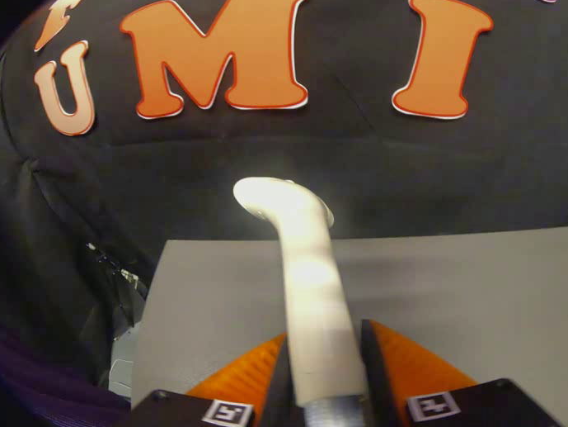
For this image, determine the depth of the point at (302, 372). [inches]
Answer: It's 3.8 inches away.
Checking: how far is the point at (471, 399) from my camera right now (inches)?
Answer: About 1.9 inches.
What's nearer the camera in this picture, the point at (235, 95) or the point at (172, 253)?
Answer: Looks like the point at (172, 253).
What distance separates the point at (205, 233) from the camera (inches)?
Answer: 31.9 inches from the camera.
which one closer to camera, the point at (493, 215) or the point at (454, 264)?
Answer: That would be the point at (454, 264).
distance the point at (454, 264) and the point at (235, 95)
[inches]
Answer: Looks like 19.5 inches.
